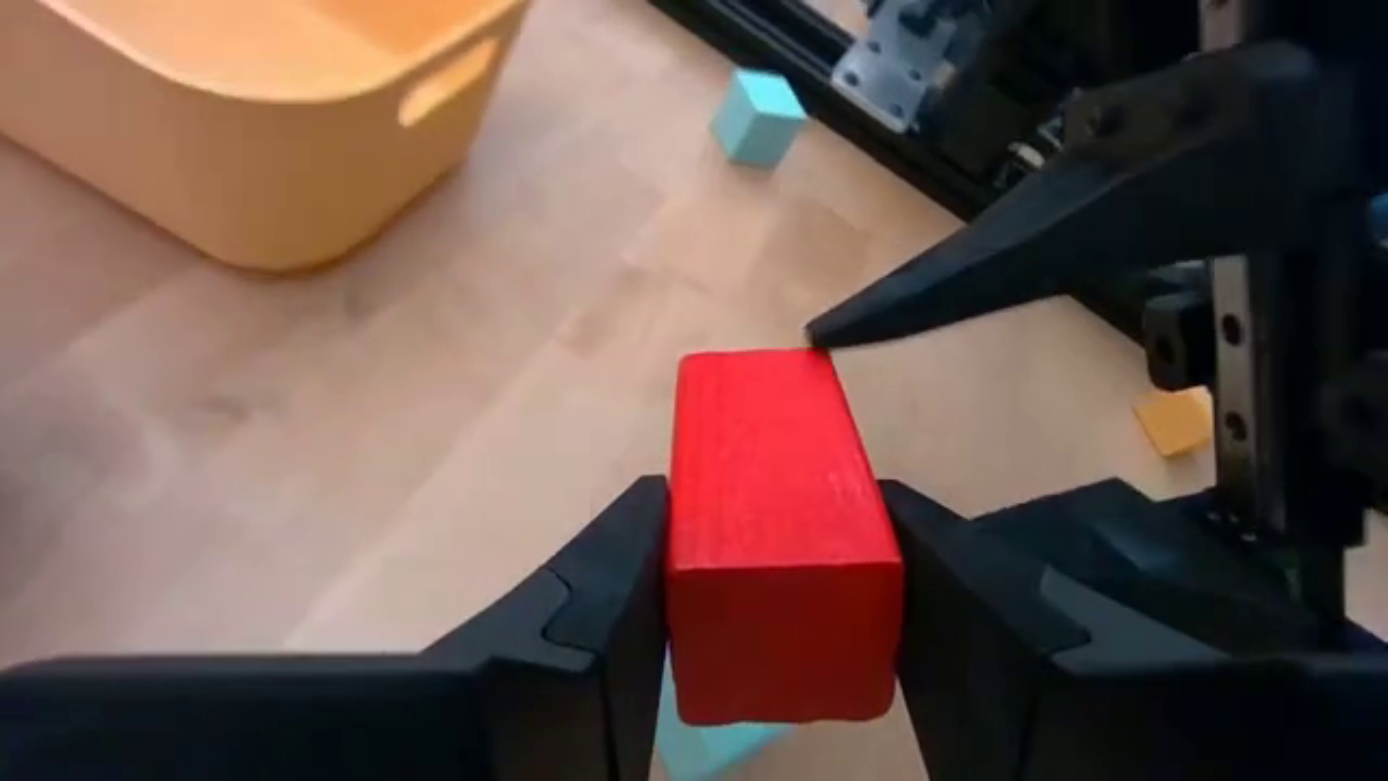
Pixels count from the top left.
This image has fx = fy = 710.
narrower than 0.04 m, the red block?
yes
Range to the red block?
approximately 0.088 m
